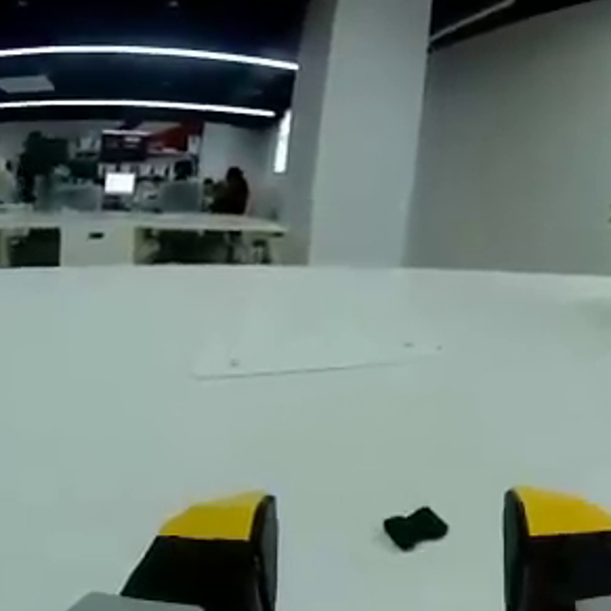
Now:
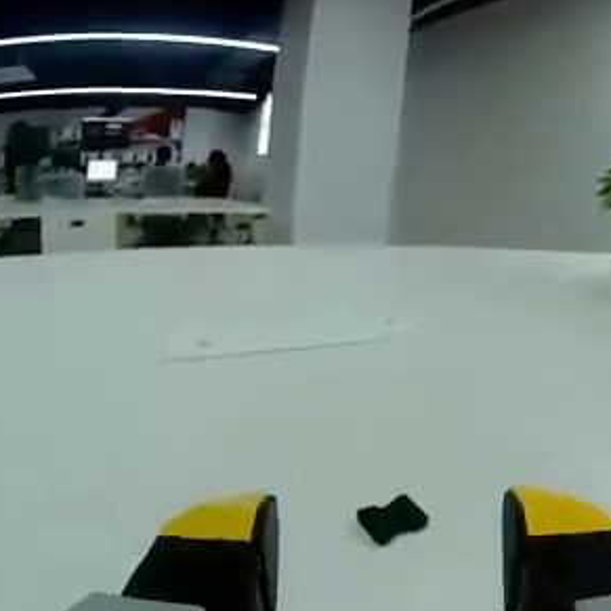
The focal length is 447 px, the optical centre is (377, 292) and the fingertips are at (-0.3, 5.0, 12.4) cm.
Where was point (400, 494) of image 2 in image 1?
[422, 506]
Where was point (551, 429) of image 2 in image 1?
[560, 447]
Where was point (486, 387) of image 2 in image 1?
[499, 407]
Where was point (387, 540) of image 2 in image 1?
[410, 547]
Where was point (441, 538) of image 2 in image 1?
[458, 546]
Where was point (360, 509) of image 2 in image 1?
[386, 519]
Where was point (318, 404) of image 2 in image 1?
[340, 421]
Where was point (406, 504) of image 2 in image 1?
[428, 516]
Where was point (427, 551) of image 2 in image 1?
[444, 556]
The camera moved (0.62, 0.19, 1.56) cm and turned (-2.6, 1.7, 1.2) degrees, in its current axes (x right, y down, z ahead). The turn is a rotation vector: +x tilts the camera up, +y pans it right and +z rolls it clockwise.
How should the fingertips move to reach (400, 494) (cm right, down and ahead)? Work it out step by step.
In image 1: (422, 506)
Lens distortion: too large to triangulate
Depth by eye ≈ 20.5 cm
Right of the camera ≈ 1.1 cm
Down from the camera ≈ 10.0 cm
Offset = (right, down, depth) − fingertips = (1.1, 10.0, 20.5) − (-0.3, 5.0, 12.4) = (1.4, 5.0, 8.1) cm
Would the fingertips close on that exact spot? no
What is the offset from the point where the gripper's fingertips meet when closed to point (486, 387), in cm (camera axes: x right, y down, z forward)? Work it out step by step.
In image 1: (499, 407)
Lens distortion: small
Corrected for the turn = (499, 407) rotated by (2.6, -1.7, -1.2) degrees = (486, 382)
Shift in y = 382 − 387 = -5 px, too small to triangulate
Depth by eye ≈ 33.6 cm
Right of the camera ≈ 8.5 cm
Down from the camera ≈ 7.4 cm
Offset = (right, down, depth) − fingertips = (8.5, 7.4, 33.6) − (-0.3, 5.0, 12.4) = (8.8, 2.4, 21.2) cm
Would the fingertips close on that exact spot? no
